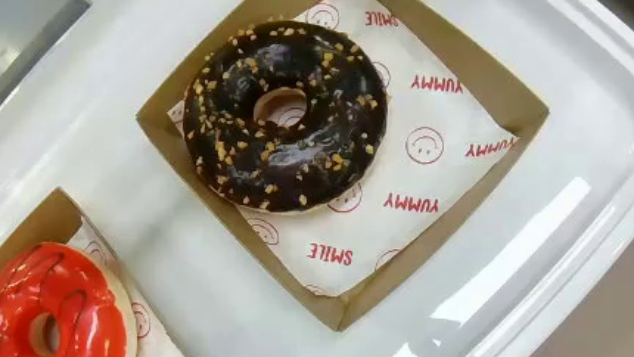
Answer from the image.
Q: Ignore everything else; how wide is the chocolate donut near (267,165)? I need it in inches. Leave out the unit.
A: 3.5
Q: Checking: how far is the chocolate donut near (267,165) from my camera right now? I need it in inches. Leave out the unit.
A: 8.7
